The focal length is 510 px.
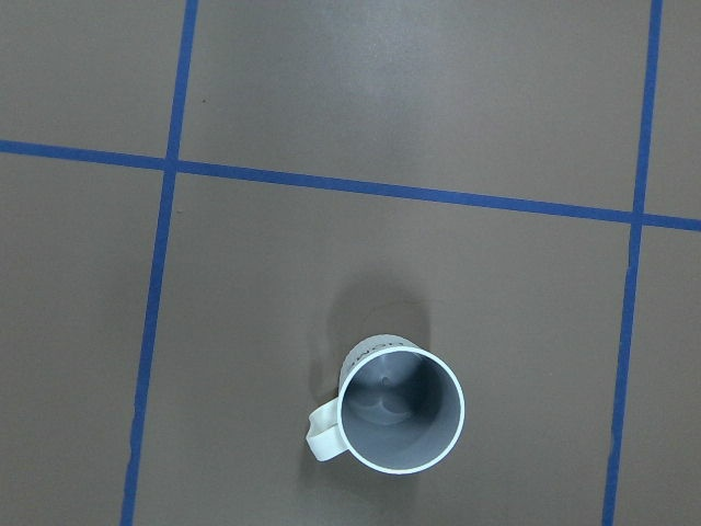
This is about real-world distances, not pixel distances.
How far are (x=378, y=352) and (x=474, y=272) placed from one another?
0.145 meters

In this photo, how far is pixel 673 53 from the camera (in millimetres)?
443

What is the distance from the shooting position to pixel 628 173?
440mm

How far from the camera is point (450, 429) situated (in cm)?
34.2

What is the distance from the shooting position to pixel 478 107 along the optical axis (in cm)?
43.5

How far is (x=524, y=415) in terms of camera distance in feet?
1.416

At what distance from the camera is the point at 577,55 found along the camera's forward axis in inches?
17.32

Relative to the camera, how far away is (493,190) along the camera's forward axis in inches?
17.10

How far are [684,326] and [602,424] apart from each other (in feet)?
0.365

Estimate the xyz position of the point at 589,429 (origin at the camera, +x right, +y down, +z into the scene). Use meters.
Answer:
(0.204, 0.144, 0.433)

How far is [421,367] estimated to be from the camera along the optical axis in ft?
1.380

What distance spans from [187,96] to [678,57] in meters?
0.427

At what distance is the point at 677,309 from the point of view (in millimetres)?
439

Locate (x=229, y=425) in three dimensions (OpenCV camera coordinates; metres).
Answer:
(-0.102, 0.137, 0.421)

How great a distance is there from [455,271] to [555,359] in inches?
4.53

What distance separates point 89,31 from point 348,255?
28.7 cm

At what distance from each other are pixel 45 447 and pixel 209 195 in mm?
247

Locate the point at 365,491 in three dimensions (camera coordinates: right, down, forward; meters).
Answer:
(0.011, 0.193, 0.426)
